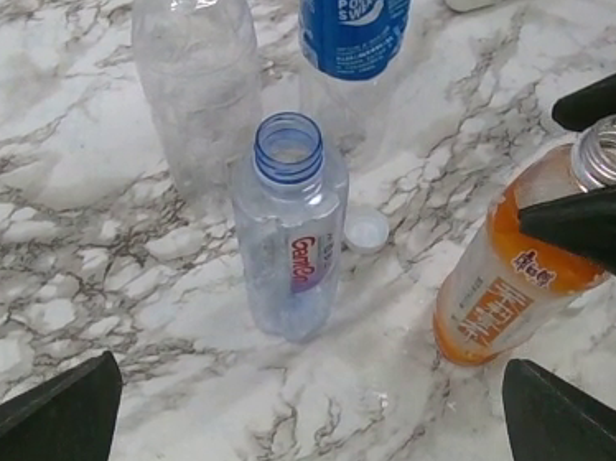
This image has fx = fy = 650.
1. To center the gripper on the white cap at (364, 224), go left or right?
right
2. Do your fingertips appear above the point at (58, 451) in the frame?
yes
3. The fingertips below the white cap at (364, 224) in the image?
yes
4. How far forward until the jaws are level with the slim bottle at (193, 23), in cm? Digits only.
21.2
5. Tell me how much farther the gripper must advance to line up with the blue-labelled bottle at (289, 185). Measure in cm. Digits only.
13.3
